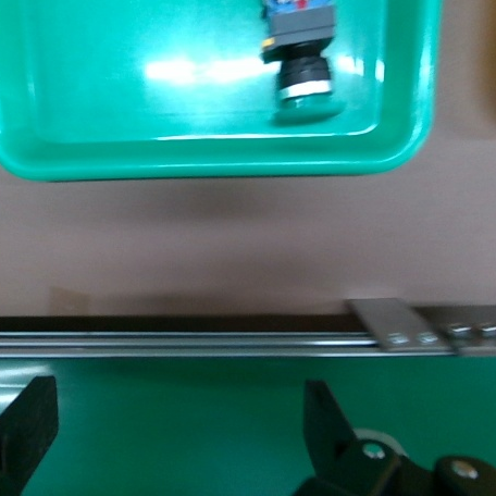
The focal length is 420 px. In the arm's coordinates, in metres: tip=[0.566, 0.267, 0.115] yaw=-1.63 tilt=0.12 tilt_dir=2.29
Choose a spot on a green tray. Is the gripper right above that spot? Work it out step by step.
Green tray: pixel (128, 76)
Going straight down, the gripper lands at: (210, 290)
Offset right in the image ~ -0.047 m
Offset up in the image ~ 0.136 m
Image right, in the arm's axes = (cos(yaw), sin(yaw)) = (cos(-1.63), sin(-1.63)) = (-0.059, -0.998)
Image up, in the arm's axes = (-sin(yaw), cos(yaw)) = (0.998, -0.059)
Move = offset right * image right + offset up * image up = -0.047 * (-0.059, -0.998) + 0.136 * (0.998, -0.059) = (0.139, 0.039) m
Goal = tip + move = (0.566, 0.267) + (0.139, 0.039) = (0.705, 0.306) m
Length of the move = sqrt(0.139**2 + 0.039**2) = 0.144 m
Lined up (within 0.02 m)? 0.144 >= 0.02, so no
